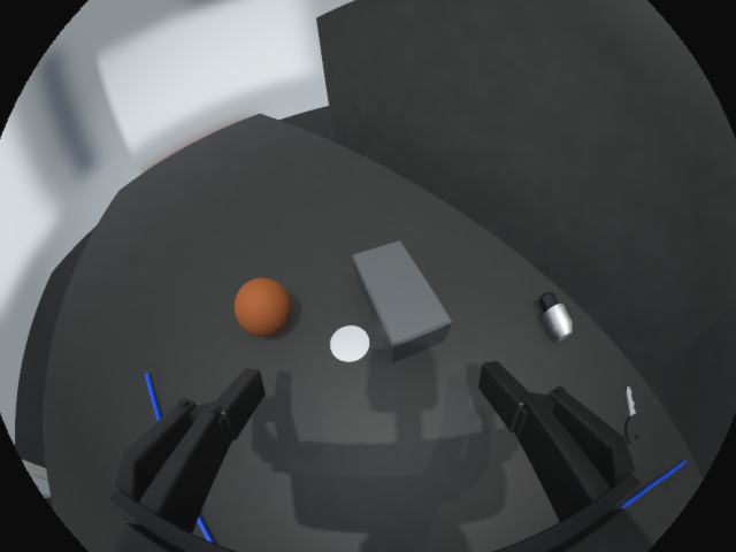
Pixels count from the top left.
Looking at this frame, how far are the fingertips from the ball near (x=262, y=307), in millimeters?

77 millimeters from the fingertips.

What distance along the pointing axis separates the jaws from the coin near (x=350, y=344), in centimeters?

Looks like 4.5 centimeters.

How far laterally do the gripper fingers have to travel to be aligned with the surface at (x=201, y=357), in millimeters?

Estimate: 130 millimeters left.

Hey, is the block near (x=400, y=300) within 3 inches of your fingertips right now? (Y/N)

Y

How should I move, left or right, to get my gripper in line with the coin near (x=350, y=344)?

For the coin near (x=350, y=344), it's left.

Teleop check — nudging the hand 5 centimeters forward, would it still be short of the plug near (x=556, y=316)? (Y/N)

N

